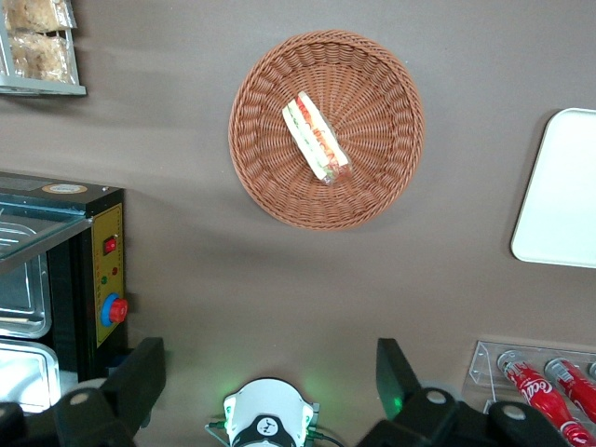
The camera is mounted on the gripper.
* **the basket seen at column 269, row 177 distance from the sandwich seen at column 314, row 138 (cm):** 12.6
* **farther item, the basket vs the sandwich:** basket
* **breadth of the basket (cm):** 29.3
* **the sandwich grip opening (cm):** 5.1
